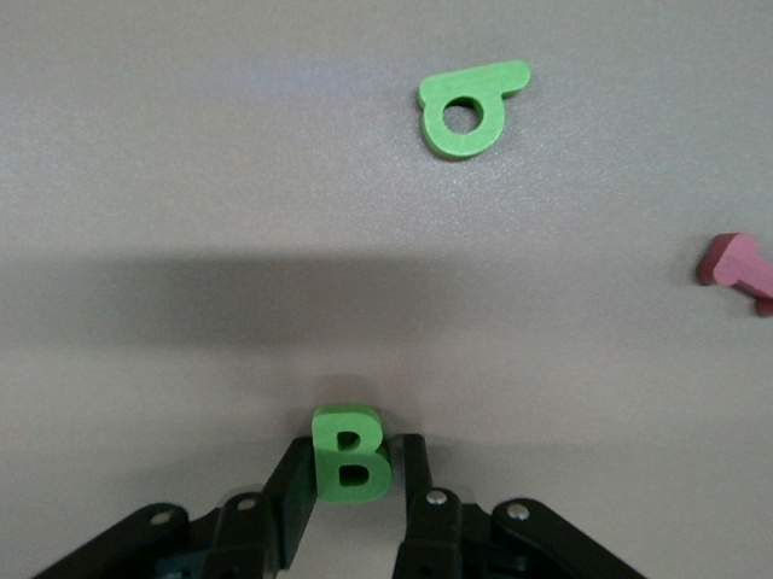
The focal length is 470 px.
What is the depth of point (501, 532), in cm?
10.7
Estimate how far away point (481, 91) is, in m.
0.134
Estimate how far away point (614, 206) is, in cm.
14.6
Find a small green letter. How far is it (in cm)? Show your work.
Position in the image: (347, 434)
Edge pixels: (347, 404), (356, 502)
Size in the image = √((356 − 347)² + (502 − 404)²) = 98 px
Actual size ≈ 3.1 cm
Depth = focal length × actual size ÷ size in the image = 470 × 3.1 ÷ 98 = 14.9 cm
